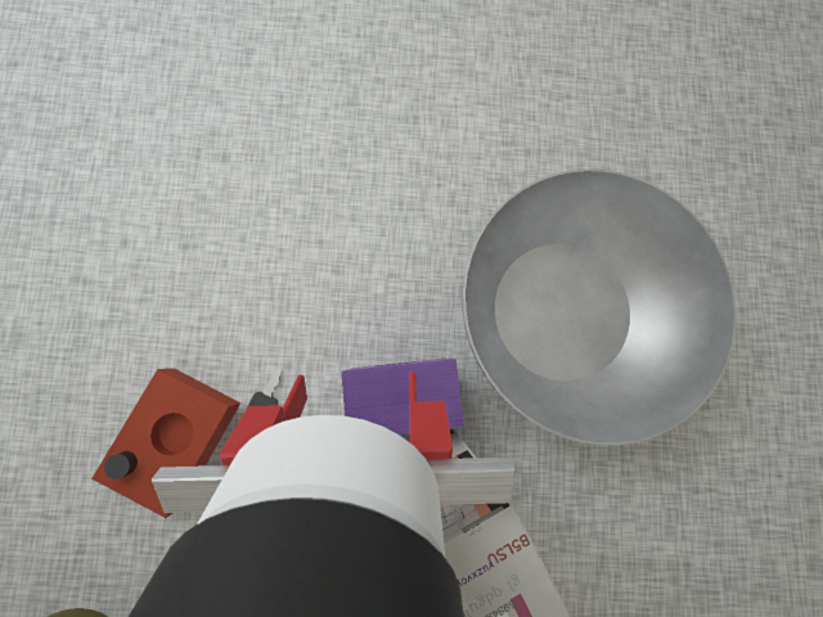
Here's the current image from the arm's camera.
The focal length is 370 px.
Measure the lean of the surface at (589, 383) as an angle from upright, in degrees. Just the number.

52

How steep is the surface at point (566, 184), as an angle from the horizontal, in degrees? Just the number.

76

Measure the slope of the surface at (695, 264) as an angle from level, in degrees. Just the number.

71

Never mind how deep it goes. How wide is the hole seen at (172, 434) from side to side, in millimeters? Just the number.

27

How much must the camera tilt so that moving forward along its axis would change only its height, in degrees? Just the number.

8

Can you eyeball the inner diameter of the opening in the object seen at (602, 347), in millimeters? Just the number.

167

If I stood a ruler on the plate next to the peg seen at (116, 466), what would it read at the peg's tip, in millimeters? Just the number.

8

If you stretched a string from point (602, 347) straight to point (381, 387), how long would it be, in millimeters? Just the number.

171

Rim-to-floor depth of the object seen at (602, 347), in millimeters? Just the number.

53

